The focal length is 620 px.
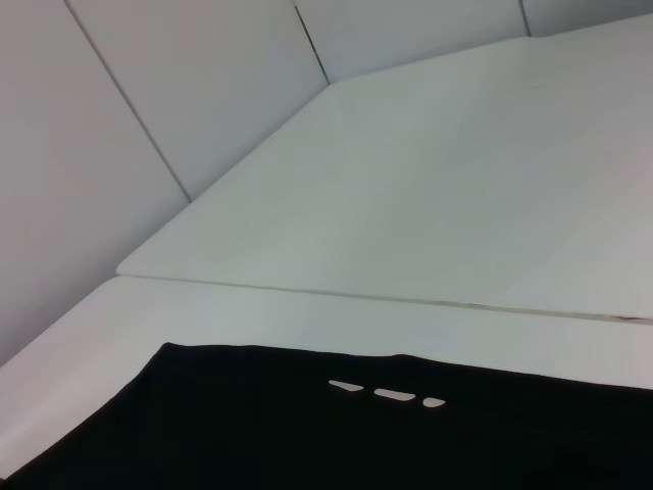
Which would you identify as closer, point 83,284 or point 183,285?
point 183,285

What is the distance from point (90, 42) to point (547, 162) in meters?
0.663

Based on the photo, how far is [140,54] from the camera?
0.955 m

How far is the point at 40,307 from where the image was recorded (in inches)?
34.98

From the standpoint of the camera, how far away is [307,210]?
0.782 meters

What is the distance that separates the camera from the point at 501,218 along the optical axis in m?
0.574

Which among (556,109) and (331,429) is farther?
(556,109)

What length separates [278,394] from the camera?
0.492 meters

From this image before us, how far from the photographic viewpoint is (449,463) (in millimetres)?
367

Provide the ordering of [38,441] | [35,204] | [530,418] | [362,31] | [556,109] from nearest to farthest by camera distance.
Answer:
[530,418] → [38,441] → [556,109] → [35,204] → [362,31]

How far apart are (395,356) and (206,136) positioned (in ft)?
2.263

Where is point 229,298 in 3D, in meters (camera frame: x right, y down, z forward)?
(-0.113, 0.056, 0.676)

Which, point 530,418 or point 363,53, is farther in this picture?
point 363,53

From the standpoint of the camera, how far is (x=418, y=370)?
450 millimetres

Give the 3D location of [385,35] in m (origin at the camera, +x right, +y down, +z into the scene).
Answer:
(0.094, -0.380, 1.113)

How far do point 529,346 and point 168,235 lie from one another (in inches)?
25.20

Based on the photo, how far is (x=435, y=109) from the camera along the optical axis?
88.2 centimetres

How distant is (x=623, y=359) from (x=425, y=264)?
21.0cm

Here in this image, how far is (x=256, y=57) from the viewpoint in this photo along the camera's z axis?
110.9 cm

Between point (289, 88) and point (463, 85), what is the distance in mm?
381

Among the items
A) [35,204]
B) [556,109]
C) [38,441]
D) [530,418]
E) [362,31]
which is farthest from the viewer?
[362,31]

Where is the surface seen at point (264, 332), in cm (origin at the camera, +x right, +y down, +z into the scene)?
(-6.4, 8.0, 58.5)

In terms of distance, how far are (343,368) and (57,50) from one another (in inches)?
25.99
